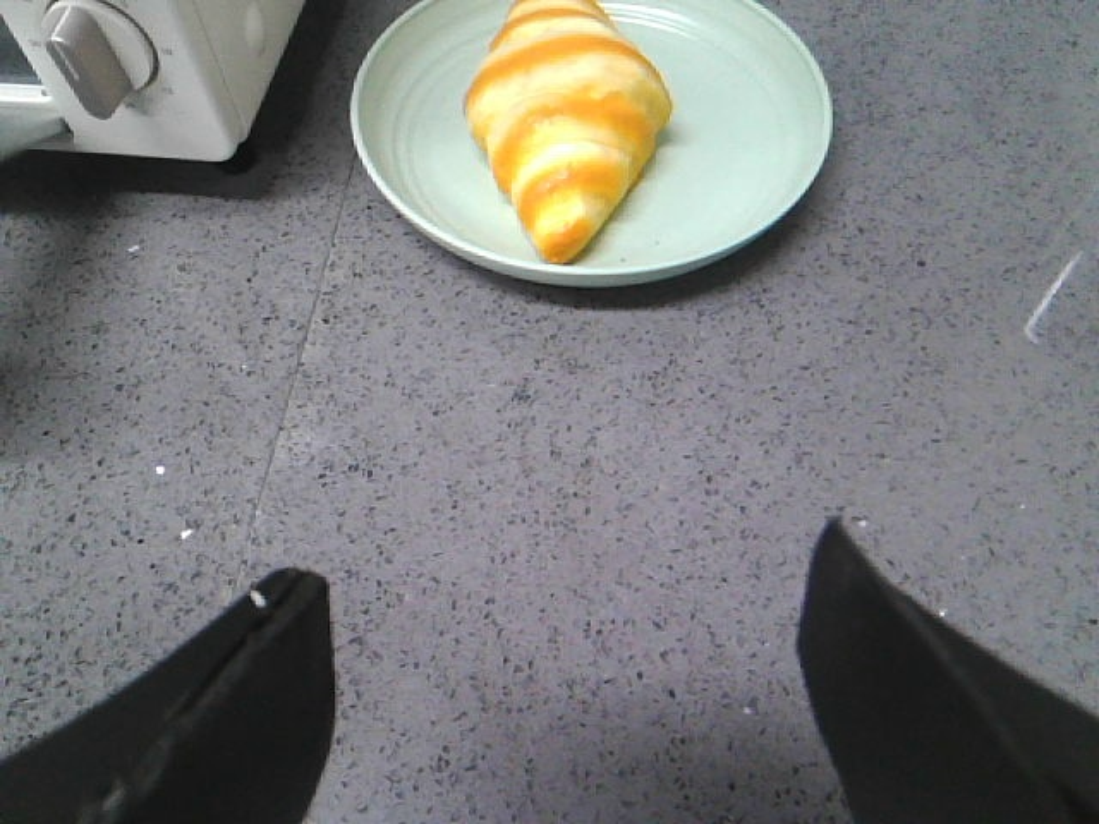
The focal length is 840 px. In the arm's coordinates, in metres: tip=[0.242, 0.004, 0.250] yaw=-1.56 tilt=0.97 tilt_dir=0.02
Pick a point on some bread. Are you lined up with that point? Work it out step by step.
Bread: at (567, 103)
Where the gripper would land if it went straight down: (577, 805)
Gap right in the image ≈ 0.006 m
Gap up in the image ≈ 0.234 m
Image right, in the arm's axes = (cos(yaw), sin(yaw)) = (cos(-1.56), sin(-1.56)) = (0.011, -1.000)
Image up, in the arm's axes = (-sin(yaw), cos(yaw)) = (1.000, 0.011)
Move = gap right × image right + gap up × image up = 0.006 × (0.011, -1.000) + 0.234 × (1.000, 0.011) = (0.234, -0.003) m
New position = tip + move = (0.242, 0.004) + (0.234, -0.003) = (0.476, 0.001) m
Length of the move = √(0.234² + (-0.003)²) = 0.234 m
Lined up (within 0.02 m)? 0.234 ≥ 0.02, so no
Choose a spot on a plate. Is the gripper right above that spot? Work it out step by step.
Plate: at (742, 146)
Where the gripper would land if it went straight down: (577, 805)
Gap right in the image ≈ 0.081 m
Gap up in the image ≈ 0.252 m
Image right, in the arm's axes = (cos(yaw), sin(yaw)) = (cos(-1.56), sin(-1.56)) = (0.011, -1.000)
Image up, in the arm's axes = (-sin(yaw), cos(yaw)) = (1.000, 0.011)
Move = gap right × image right + gap up × image up = 0.081 × (0.011, -1.000) + 0.252 × (1.000, 0.011) = (0.253, -0.078) m
New position = tip + move = (0.242, 0.004) + (0.253, -0.078) = (0.495, -0.074) m
Length of the move = √(0.253² + (-0.078)²) = 0.265 m
Lined up (within 0.02 m)? 0.265 ≥ 0.02, so no
